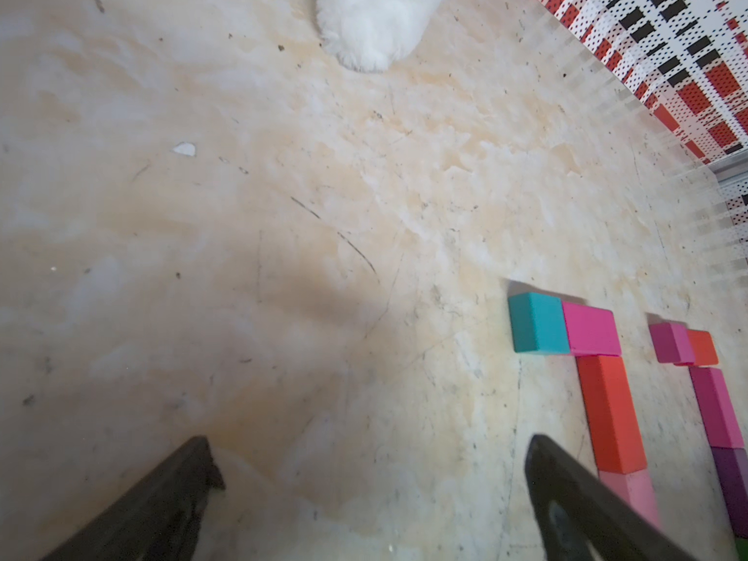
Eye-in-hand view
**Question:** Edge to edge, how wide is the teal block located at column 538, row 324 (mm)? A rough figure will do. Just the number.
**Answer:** 32

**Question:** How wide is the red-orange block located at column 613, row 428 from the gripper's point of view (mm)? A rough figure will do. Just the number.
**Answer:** 30

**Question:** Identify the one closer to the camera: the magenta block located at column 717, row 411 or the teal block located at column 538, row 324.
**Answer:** teal block

